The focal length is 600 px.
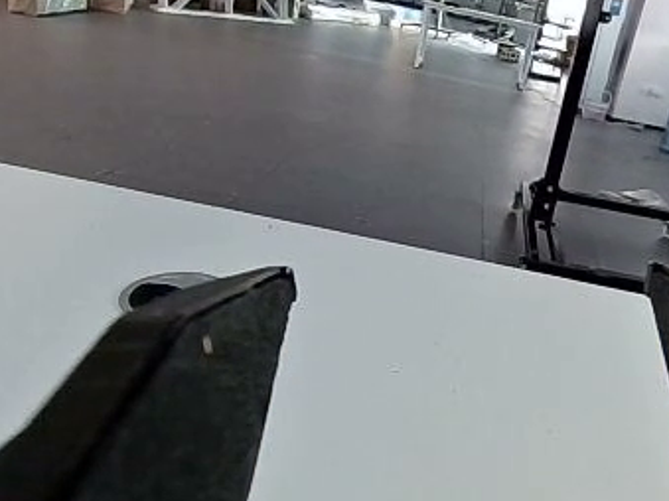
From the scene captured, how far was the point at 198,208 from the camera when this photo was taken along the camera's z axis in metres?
0.472

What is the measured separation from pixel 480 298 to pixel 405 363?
98mm

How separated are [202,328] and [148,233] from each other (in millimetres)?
367

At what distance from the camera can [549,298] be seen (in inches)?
15.75

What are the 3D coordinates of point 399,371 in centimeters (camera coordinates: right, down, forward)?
(3.4, 6.4, 31.3)

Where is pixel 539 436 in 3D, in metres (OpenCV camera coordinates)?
(0.098, 0.090, 0.275)

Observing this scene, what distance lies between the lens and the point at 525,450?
0.874ft

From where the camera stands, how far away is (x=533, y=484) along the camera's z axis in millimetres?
249

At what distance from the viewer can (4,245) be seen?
396 mm

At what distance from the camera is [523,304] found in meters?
0.388

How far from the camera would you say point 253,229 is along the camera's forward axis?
1.480 feet

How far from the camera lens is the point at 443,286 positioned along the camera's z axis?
0.400 m

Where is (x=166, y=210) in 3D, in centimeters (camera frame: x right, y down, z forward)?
(-11.8, -2.9, 46.4)

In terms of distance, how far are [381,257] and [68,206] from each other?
218 millimetres

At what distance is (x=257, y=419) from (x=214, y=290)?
20mm

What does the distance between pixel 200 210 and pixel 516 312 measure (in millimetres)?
243

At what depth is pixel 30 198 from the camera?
0.458m
